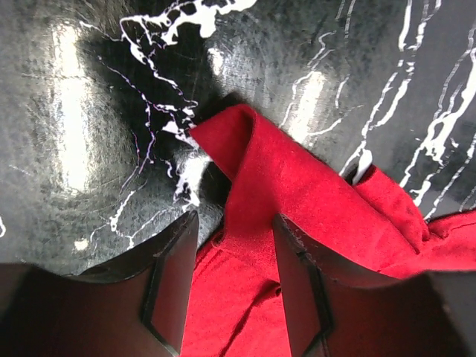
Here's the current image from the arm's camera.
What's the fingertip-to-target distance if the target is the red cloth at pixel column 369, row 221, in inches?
3.5
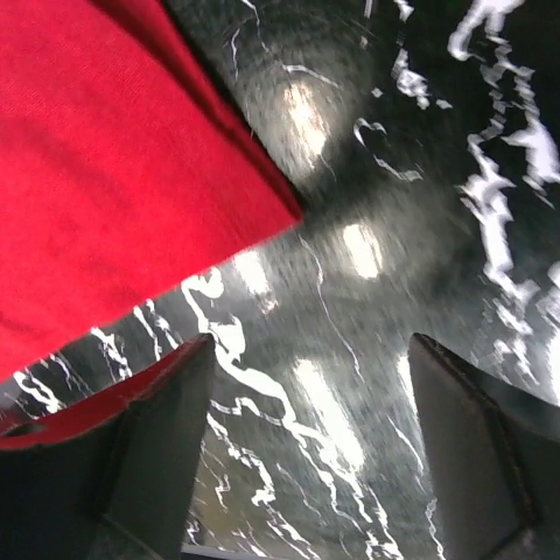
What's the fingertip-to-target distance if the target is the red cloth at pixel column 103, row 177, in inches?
3.8
